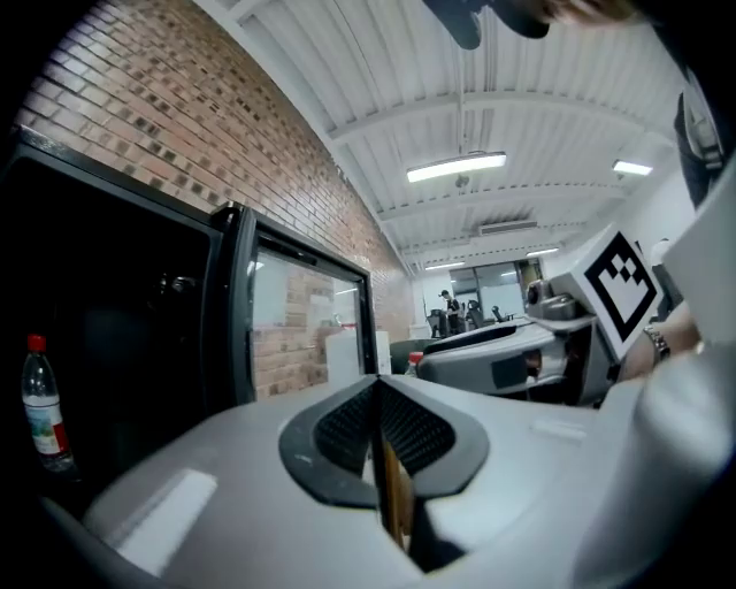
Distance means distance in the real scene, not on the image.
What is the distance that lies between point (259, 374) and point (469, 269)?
467.2 cm

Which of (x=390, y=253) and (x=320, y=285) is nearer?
(x=320, y=285)

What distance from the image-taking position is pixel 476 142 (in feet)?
5.08

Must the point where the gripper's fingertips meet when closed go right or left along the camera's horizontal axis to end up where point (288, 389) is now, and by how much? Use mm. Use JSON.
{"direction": "left", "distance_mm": 145}

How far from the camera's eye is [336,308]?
0.41m

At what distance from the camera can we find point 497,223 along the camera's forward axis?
3.22 metres

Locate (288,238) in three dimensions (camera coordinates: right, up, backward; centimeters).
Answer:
(-13.8, 8.6, -26.5)

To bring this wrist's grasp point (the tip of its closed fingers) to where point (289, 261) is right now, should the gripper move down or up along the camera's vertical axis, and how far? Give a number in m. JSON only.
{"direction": "up", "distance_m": 0.105}

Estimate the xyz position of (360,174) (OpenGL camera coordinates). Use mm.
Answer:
(-156, 1578, -2102)

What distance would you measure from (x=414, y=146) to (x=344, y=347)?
2.38 metres

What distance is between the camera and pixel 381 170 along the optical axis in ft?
6.91

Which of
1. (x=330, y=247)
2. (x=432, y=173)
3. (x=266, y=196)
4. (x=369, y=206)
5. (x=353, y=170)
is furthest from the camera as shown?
(x=369, y=206)

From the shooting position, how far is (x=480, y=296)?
12.670 ft

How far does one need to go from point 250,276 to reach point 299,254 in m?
0.12

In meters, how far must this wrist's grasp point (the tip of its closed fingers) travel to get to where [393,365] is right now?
2.20

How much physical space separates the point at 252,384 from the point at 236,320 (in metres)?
0.08

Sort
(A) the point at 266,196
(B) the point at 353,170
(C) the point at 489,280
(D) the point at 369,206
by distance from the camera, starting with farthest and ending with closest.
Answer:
(C) the point at 489,280, (D) the point at 369,206, (B) the point at 353,170, (A) the point at 266,196

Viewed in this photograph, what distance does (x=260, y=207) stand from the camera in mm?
680

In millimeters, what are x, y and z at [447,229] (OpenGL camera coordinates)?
(1700, 1382, -3626)

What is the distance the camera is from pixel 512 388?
8.4 centimetres

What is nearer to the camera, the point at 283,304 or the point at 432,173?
the point at 283,304

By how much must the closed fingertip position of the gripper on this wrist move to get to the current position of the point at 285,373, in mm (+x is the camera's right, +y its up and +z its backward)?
(-148, -81, -142)

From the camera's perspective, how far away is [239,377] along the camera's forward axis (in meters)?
0.16

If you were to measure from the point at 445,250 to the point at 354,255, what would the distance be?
142.41 inches

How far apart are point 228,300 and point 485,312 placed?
467.2 cm

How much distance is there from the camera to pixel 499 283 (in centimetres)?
375.8

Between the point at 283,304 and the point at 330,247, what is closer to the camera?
the point at 283,304
